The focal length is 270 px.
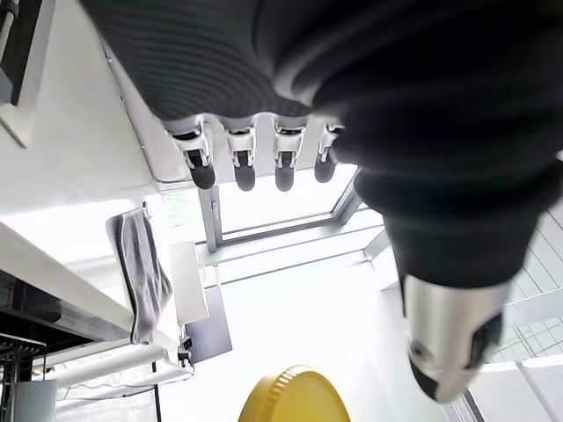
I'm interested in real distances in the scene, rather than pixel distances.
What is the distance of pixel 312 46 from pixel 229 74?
0.028m

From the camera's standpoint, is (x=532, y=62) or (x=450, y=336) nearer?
(x=532, y=62)

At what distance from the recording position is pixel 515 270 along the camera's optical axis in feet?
0.212

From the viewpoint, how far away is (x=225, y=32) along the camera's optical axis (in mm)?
62

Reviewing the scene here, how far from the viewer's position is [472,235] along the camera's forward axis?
5.7 cm

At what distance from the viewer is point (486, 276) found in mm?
63

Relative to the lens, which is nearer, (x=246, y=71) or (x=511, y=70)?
(x=511, y=70)

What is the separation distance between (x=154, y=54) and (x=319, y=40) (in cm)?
4.1

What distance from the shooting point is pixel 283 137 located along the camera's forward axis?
15.2cm

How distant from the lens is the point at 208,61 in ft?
0.232

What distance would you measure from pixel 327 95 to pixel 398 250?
0.043 m

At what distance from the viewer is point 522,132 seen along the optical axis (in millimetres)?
48

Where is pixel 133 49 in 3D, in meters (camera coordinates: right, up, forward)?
(-0.037, 0.043, 0.066)

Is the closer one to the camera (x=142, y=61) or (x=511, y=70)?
(x=511, y=70)

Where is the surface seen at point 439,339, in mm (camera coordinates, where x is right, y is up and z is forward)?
(43, -31, 77)

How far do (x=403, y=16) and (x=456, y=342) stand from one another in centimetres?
7.8

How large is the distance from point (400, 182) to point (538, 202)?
26 mm

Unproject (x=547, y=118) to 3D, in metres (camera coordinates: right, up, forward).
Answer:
(0.047, 0.020, 0.049)

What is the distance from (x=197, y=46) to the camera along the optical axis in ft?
0.215

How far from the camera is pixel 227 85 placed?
0.080 m

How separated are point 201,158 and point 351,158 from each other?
12.1 centimetres
